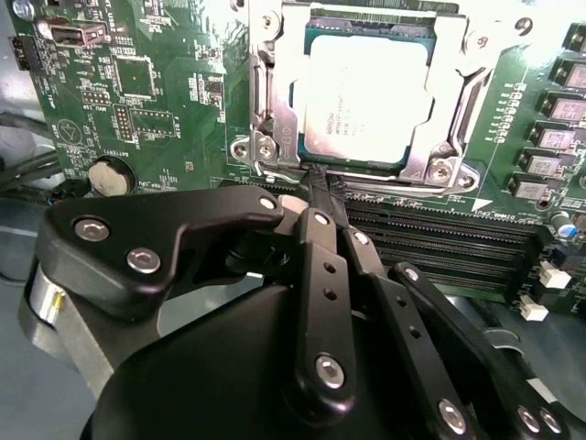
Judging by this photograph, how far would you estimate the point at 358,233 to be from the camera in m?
0.125

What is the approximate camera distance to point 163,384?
56 millimetres

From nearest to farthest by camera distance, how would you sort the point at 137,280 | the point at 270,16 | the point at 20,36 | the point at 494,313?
the point at 137,280, the point at 270,16, the point at 20,36, the point at 494,313

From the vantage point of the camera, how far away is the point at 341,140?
0.453 ft

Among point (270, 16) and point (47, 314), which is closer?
point (47, 314)

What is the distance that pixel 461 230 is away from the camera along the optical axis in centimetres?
15.6

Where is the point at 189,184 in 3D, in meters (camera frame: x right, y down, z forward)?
(-0.048, -0.016, 0.174)

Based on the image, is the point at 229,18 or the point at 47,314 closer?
the point at 47,314

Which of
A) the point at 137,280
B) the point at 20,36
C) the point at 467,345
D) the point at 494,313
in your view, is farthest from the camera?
the point at 494,313

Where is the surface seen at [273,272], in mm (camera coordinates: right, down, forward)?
(-5, 16, 108)

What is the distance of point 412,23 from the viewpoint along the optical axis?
116 mm

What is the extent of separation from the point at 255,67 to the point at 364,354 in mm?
103

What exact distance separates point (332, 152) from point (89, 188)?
0.128m

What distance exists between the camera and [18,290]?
0.171 m

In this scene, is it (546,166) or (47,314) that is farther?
(546,166)

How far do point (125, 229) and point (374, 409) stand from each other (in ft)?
0.199

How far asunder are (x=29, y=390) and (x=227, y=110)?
0.130 meters

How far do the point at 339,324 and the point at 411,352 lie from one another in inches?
0.66

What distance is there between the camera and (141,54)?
5.63 inches

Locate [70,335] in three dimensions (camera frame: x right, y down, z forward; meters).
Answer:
(-0.042, 0.022, 0.068)

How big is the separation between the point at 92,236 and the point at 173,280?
0.018m

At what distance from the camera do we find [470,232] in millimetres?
156

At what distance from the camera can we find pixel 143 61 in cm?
14.5
